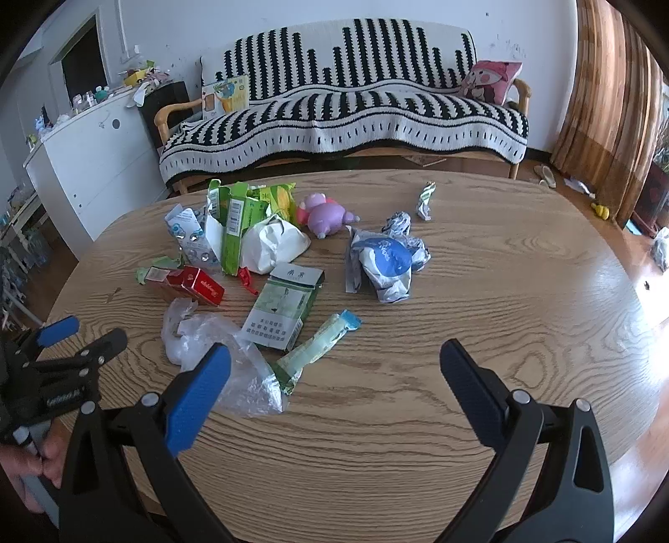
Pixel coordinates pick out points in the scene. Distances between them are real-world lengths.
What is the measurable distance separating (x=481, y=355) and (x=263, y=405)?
20.2 cm

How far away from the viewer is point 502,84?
2.300 ft

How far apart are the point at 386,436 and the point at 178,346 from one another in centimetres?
20.6

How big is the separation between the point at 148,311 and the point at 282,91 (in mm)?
1311

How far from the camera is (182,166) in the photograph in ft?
2.972

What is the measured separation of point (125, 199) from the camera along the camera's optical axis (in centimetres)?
110.2

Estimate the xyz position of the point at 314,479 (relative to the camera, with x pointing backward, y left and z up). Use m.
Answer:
(-0.152, 0.017, -0.161)

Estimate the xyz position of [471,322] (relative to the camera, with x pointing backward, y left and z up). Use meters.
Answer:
(-0.230, -0.137, -0.049)

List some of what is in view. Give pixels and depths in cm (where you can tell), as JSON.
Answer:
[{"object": "scuffed white wall", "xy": [404, 8]}, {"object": "dark doorway", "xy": [82, 62]}, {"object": "picture book", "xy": [225, 97], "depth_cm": 108.1}, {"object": "wooden-armed sofa", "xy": [346, 121], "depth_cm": 80.6}, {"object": "wood floor", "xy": [644, 267]}, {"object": "brown striped curtain", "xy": [606, 104]}]

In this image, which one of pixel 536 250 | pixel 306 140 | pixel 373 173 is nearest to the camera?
pixel 536 250

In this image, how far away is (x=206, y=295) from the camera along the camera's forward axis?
0.826ft

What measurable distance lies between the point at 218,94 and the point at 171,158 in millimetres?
539

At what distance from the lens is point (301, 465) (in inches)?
6.34

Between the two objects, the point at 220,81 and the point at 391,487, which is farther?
the point at 220,81

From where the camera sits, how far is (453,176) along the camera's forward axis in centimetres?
42.1

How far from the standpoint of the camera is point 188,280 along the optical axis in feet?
0.764

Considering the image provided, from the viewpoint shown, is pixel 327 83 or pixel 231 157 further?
pixel 327 83

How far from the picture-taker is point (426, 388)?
0.638 ft
